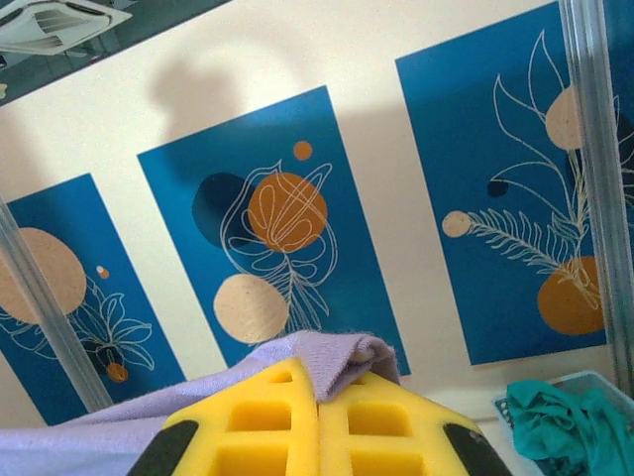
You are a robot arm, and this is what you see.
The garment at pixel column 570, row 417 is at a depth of sixty-two centimetres.
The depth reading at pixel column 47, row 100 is seventy-nine centimetres.
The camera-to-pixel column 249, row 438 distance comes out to six centimetres.
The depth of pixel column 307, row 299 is eighty-two centimetres.
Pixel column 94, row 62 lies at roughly seventy-five centimetres from the camera.
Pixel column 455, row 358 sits eighty centimetres from the camera.
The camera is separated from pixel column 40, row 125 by eighty-one centimetres.
